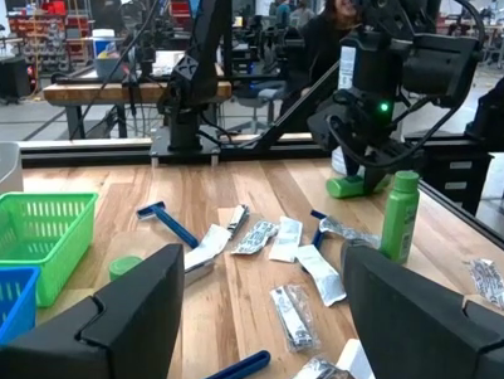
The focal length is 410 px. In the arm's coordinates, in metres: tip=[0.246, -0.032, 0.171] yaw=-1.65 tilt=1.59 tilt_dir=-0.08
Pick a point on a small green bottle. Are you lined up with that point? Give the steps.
Small green bottle: pixel (402, 198)
Going straight down, the gripper lands: below the image
Gap right in the image ≈ 0.156 m
Gap up in the image ≈ 0.283 m
Image right, in the arm's axes = (cos(yaw), sin(yaw)) = (cos(-1.65), sin(-1.65)) = (-0.079, -0.997)
Image up, in the arm's axes = (-sin(yaw), cos(yaw)) = (0.997, -0.079)
Move = gap right × image right + gap up × image up = 0.156 × (-0.079, -0.997) + 0.283 × (0.997, -0.079) = (0.270, -0.178) m
Target = tip + move = (0.246, -0.032) + (0.270, -0.178) = (0.516, -0.210) m
Length of the move = √(0.270² + (-0.178)²) = 0.323 m
Lined up (within 0.02 m)? 0.323 ≥ 0.02, so no
